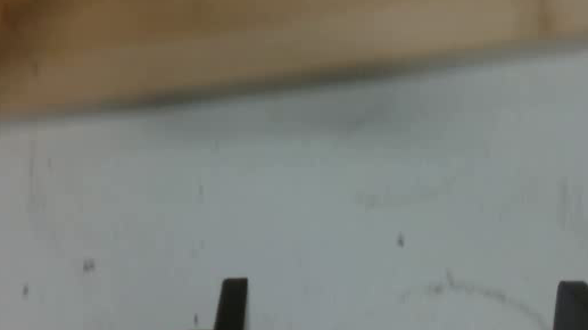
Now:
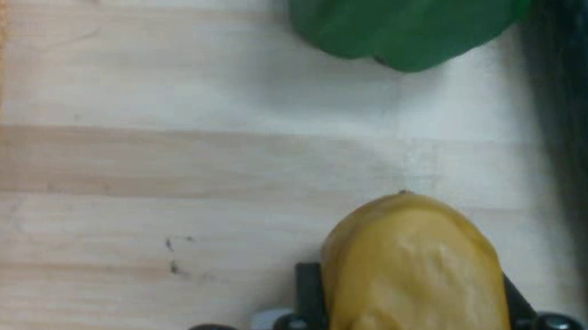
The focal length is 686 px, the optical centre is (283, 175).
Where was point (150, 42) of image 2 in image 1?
out of view
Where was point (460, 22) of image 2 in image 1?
out of view
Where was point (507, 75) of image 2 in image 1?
out of view
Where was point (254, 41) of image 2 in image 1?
out of view
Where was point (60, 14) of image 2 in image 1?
out of view
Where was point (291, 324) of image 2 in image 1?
on the gripper
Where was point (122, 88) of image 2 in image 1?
out of view
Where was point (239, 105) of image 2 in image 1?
out of view
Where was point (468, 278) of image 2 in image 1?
out of view
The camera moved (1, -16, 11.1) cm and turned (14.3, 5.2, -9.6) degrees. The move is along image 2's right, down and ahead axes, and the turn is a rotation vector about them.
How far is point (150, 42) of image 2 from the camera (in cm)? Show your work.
Same point in image 1: out of view, so can't triangulate
Depth by eye ≈ 24.8 cm
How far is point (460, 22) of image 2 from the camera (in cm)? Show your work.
Same point in image 1: out of view, so can't triangulate
Depth by eye ≈ 20.3 cm
